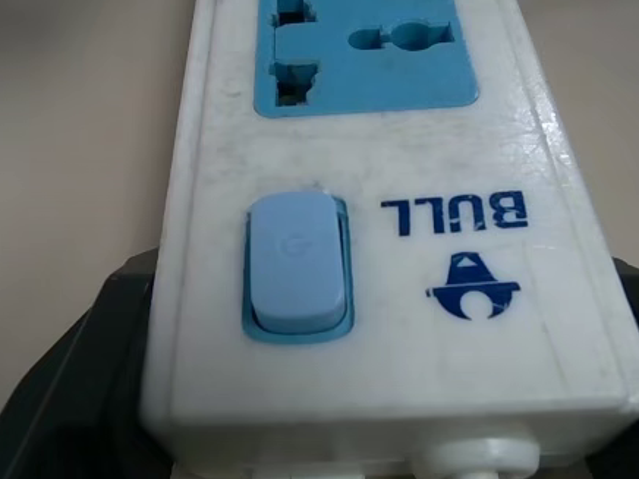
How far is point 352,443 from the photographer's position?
2.54 inches

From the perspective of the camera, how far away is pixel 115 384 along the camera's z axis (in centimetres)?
6.2

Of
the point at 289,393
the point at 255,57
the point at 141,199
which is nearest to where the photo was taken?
the point at 289,393

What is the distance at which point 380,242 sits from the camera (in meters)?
0.070

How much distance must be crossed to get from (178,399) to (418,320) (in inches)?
1.10

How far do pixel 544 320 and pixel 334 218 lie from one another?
0.087 ft

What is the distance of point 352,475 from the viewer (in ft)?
0.247

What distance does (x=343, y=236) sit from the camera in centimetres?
7.1

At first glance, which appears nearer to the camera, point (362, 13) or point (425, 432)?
point (425, 432)

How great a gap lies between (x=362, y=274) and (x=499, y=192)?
0.021m

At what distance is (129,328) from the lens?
0.068 metres

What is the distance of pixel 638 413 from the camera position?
0.063 meters

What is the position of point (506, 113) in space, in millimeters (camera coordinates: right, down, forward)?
(26, -18, 80)

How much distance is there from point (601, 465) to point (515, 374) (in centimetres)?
2.0

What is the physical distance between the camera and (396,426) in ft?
0.205

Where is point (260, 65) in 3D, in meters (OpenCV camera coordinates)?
(-0.009, -0.027, 0.087)

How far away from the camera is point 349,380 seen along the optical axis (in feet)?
0.206

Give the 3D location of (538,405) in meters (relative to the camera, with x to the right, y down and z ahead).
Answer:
(0.023, 0.018, 0.062)

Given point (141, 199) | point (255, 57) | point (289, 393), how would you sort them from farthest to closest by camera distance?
point (141, 199) → point (255, 57) → point (289, 393)

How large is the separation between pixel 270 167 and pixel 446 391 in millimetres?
36

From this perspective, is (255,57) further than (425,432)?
Yes

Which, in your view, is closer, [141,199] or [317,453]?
[317,453]

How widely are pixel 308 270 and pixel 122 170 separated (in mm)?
71
